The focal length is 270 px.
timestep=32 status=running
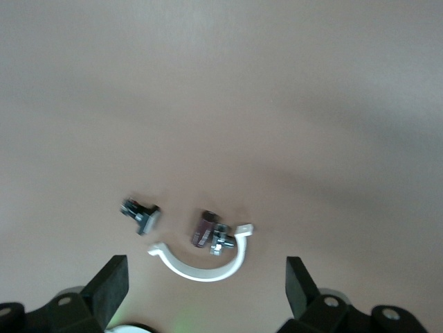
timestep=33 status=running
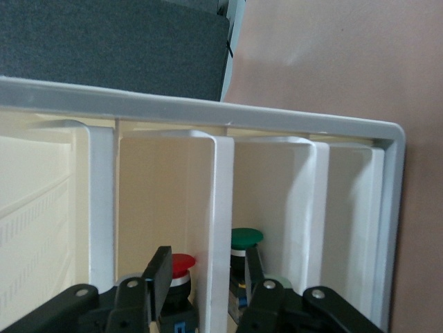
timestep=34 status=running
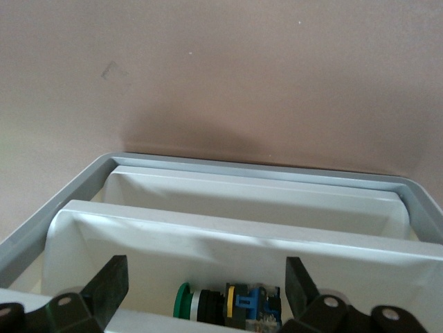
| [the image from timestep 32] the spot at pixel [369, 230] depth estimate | 43.4 cm. |
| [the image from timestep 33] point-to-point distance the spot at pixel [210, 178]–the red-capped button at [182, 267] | 7.1 cm. |
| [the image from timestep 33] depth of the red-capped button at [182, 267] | 18.6 cm. |
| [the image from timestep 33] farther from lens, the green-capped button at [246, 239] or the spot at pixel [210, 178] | The green-capped button at [246, 239]. |
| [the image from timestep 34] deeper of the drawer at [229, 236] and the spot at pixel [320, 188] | The spot at pixel [320, 188]. |
